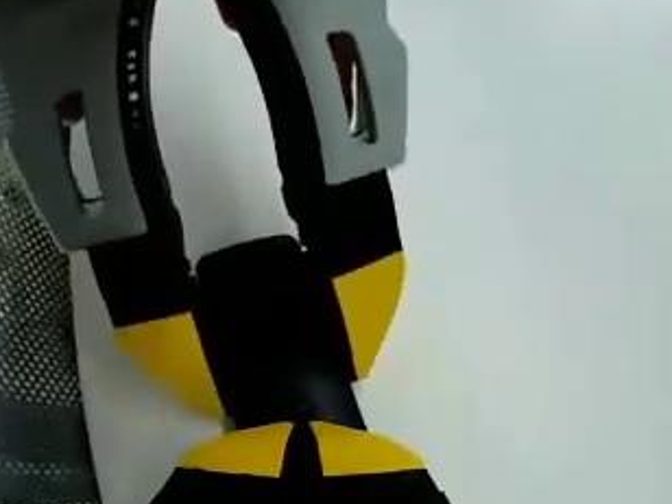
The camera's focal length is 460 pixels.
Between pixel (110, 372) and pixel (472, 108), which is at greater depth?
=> pixel (472, 108)
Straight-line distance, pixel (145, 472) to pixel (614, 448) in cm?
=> 16.6 cm
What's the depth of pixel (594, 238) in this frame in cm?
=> 17.6 cm
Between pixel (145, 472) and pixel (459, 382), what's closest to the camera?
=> pixel (145, 472)
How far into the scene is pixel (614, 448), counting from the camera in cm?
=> 13.8 cm
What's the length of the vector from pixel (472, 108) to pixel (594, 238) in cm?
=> 8.3 cm
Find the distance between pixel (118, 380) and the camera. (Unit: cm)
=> 13.9 cm
